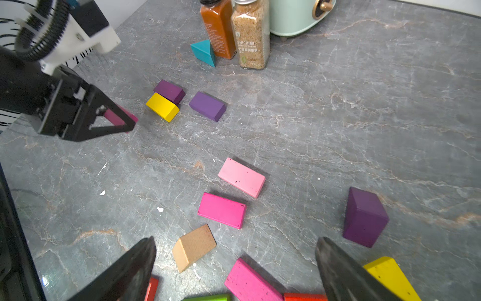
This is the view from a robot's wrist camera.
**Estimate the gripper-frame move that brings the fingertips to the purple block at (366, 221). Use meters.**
right by 0.137 m, down by 0.053 m and forward by 0.065 m

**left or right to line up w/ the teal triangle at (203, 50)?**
left

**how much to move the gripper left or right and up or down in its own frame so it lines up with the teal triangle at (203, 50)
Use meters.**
left by 0.065 m and up by 0.102 m

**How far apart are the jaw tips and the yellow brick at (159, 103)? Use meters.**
0.290 m

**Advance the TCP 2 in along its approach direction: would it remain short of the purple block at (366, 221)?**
yes

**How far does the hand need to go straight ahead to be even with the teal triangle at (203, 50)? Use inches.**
11.9 in

